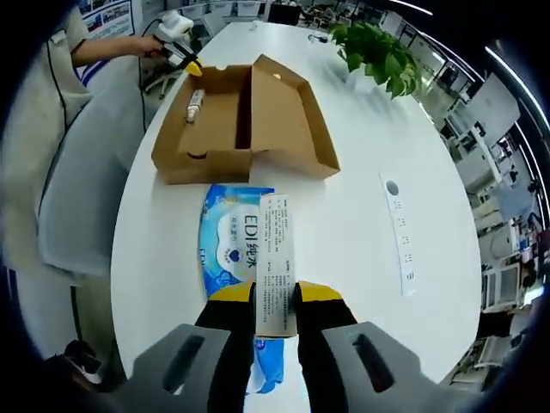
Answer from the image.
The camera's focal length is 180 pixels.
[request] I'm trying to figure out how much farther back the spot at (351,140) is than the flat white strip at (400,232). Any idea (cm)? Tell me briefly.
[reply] About 8.3 cm.
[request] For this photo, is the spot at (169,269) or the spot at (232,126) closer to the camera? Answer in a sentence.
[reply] The spot at (169,269) is closer.
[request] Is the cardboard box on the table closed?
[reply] No, its lid is open.
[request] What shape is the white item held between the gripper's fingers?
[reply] It is a long, narrow rectangular box shape.
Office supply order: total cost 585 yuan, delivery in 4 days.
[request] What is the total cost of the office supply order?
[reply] The total cost is 585 yuan.
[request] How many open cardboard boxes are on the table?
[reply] Just one.
